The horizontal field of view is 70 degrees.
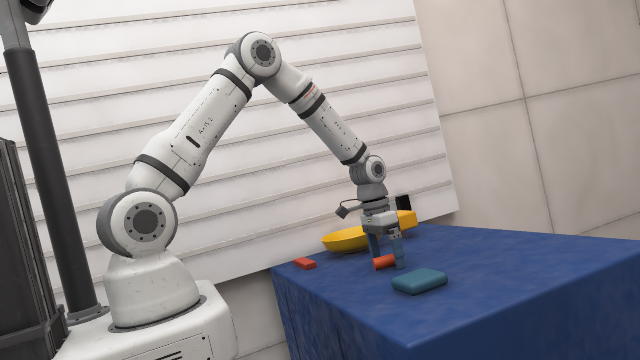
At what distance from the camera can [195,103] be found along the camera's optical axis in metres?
0.85

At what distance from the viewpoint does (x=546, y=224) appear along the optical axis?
6.103 feet

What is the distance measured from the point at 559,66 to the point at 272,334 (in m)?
1.58

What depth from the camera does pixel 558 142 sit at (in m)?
1.90

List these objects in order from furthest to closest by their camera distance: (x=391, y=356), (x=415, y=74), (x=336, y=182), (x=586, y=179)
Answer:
(x=586, y=179) → (x=415, y=74) → (x=336, y=182) → (x=391, y=356)

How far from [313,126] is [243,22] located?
1.952 ft

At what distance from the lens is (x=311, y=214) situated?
1.47m

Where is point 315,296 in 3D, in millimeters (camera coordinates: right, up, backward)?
(-10, -259, -1020)

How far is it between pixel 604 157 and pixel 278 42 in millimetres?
1500

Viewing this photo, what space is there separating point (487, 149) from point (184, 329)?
4.688 feet

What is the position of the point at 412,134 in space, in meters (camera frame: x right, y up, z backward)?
(0.324, 0.160, -1.607)

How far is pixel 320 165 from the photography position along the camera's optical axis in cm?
149.2

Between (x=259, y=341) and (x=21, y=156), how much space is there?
33.92 inches

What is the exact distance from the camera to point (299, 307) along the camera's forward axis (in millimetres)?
1183

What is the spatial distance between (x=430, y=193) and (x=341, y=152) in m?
0.69

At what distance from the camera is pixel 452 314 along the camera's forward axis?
0.72m

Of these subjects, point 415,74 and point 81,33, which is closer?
point 81,33

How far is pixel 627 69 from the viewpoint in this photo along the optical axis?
2057mm

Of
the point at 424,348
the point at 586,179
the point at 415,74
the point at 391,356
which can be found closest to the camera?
the point at 424,348

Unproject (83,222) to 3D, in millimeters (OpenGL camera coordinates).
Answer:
(-647, -116, -1254)

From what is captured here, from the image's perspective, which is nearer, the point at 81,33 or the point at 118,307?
the point at 118,307

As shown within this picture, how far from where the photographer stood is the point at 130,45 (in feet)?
4.32

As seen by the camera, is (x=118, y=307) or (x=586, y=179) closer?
(x=118, y=307)
